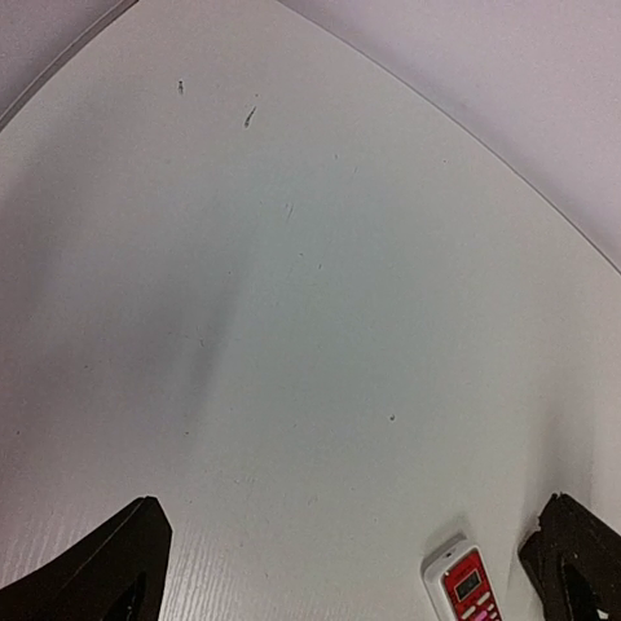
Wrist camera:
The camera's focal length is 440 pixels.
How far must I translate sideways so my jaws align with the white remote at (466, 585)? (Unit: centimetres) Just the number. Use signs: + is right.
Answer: +8.8
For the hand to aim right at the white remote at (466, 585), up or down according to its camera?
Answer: down
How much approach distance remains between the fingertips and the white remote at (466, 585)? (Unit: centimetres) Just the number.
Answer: 10.5
